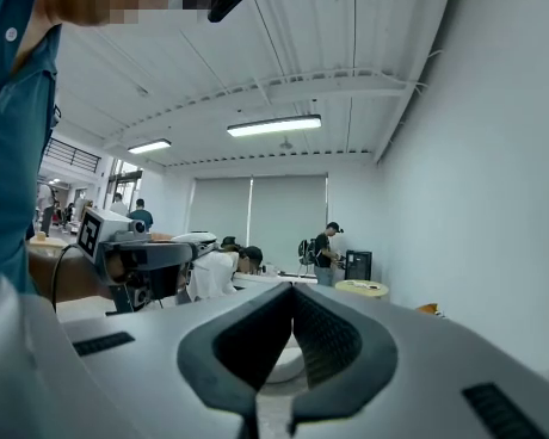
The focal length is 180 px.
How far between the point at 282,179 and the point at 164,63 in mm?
3021

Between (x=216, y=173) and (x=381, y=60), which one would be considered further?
(x=216, y=173)

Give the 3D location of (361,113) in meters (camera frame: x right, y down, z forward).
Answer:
(1.170, -1.443, 2.044)

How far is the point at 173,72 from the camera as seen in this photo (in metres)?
1.54

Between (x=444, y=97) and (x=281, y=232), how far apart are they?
3.50 m

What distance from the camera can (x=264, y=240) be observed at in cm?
404.3

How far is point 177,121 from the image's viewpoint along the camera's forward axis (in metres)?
2.27

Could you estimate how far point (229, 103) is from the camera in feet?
6.33

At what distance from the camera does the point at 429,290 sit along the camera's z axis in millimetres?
1355

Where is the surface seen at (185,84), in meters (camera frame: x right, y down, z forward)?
(-1.125, -1.589, 1.745)

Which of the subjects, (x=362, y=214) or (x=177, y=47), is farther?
(x=362, y=214)

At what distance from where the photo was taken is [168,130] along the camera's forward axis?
2.85 m

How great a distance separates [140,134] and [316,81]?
10.127 feet

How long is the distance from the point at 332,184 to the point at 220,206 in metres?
2.75

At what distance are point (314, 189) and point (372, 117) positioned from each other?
1887 mm

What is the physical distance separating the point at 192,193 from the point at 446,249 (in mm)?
5166

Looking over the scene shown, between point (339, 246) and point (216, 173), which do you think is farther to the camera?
point (216, 173)

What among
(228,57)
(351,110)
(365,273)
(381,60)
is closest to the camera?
(381,60)

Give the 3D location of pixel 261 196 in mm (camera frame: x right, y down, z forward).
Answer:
(-293, -531, 4129)

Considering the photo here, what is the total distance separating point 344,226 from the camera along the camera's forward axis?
3.34 m

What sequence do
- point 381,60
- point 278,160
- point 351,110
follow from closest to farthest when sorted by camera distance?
point 381,60
point 351,110
point 278,160

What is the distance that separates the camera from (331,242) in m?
3.42

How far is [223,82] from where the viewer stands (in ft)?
5.72
